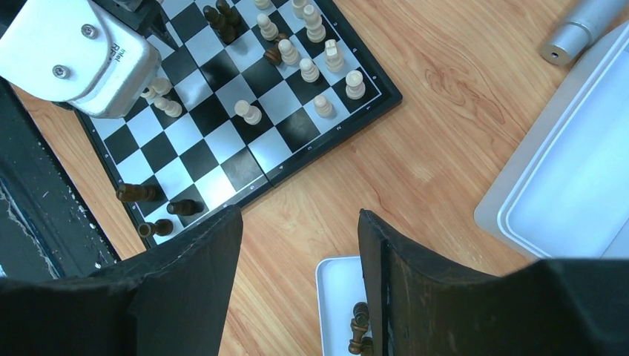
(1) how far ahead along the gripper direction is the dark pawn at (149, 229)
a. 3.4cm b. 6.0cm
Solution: b
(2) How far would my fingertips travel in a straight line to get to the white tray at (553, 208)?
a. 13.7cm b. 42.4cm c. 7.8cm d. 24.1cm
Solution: d
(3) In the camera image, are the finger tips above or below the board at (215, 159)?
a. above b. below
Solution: b
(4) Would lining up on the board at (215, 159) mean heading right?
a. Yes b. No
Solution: b
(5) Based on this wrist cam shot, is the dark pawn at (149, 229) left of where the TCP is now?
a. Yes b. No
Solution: a
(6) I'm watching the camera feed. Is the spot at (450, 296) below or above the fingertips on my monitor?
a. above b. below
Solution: b
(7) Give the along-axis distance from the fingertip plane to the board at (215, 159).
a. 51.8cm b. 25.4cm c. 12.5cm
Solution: c
